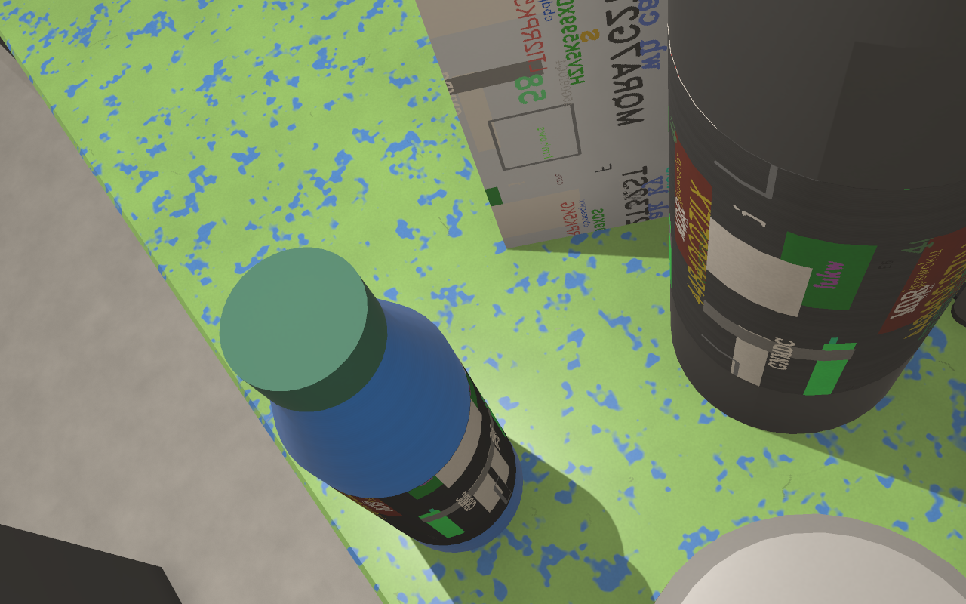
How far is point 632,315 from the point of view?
309 mm

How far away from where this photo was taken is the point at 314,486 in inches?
12.04

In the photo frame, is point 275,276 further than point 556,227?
No

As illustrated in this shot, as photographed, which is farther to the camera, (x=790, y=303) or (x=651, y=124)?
(x=651, y=124)

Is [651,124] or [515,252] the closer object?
[651,124]

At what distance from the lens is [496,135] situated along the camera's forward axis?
265 millimetres

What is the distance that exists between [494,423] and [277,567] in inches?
35.43

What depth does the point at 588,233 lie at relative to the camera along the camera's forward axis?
1.068ft

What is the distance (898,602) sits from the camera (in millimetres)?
148

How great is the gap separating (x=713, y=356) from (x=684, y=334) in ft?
0.05

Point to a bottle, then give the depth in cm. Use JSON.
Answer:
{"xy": [372, 399], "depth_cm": 18.1}

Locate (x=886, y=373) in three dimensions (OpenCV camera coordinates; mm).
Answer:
(110, 20, 241)

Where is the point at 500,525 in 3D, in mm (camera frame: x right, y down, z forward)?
(6, 71, 281)

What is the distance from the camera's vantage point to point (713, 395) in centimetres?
28.1

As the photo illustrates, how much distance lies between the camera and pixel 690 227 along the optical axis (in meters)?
0.20

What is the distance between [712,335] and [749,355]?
0.01 metres

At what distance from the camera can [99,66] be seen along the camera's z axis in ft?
1.35

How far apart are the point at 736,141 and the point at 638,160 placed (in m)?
0.13
